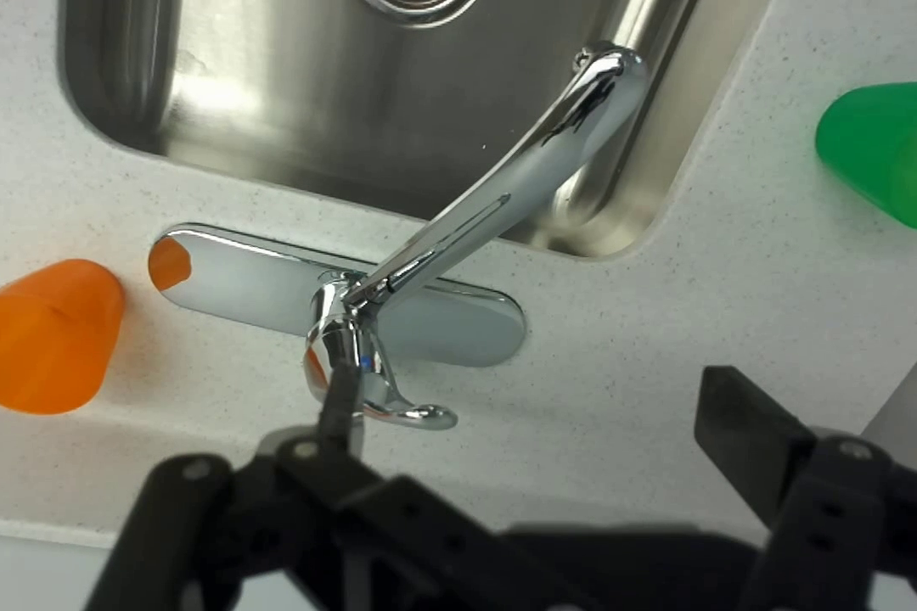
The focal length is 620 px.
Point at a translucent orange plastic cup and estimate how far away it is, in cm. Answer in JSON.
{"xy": [44, 334], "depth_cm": 40.1}
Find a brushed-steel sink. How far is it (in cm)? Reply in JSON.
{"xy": [388, 111], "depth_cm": 52.4}
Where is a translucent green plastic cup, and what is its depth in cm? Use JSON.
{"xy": [885, 153], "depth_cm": 33.5}
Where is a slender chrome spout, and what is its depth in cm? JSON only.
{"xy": [490, 204], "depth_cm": 27.0}
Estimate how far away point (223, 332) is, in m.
0.435
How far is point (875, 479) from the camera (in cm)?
10.5
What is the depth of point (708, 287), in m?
0.443
